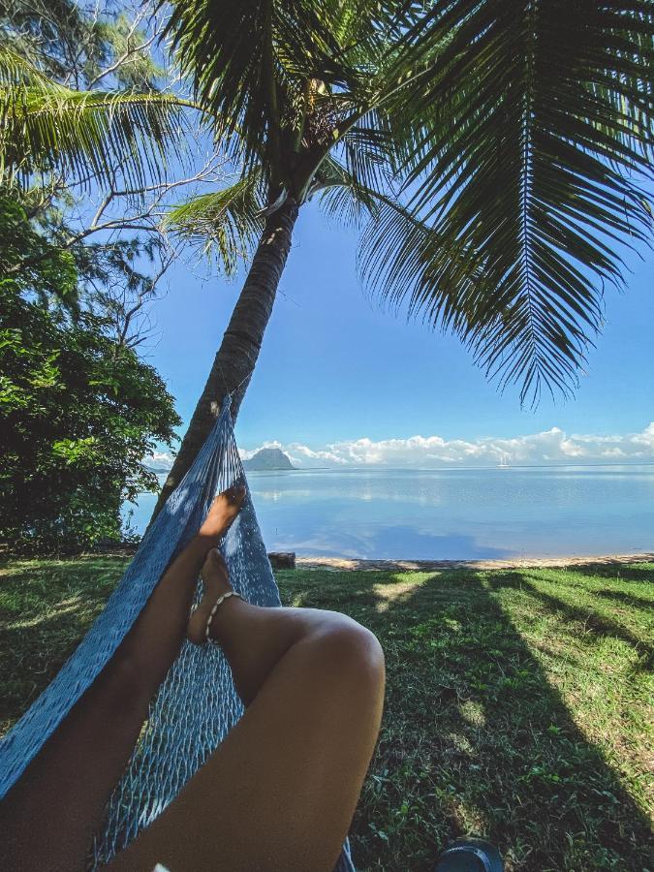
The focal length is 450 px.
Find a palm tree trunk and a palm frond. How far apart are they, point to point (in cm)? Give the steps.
Palm tree trunk: at (236, 341), depth ~ 278.3 cm
Palm frond: at (222, 222), depth ~ 491.3 cm
Offset in the image plane ~ 185.0 cm
Depth offset = 491.3 - 278.3 = 213.0 cm
Distance = sqrt(offset in the image plane**2 + depth offset**2) = sqrt(185.0**2 + 213.0**2) = 282.1 cm
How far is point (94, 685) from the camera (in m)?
1.698
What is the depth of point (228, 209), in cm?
482.8
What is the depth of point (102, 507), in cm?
663.5
